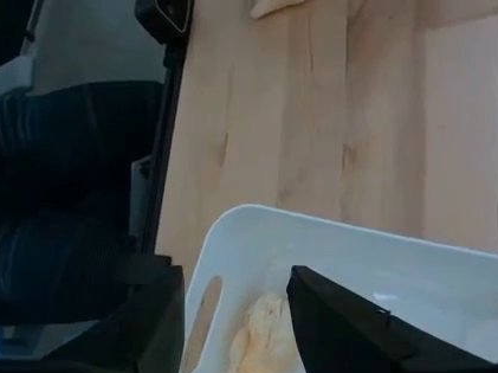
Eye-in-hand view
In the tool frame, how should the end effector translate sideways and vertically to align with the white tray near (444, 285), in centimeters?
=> Right by 12.2cm / down by 5.6cm.
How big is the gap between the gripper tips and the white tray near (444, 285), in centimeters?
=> 16.2cm.
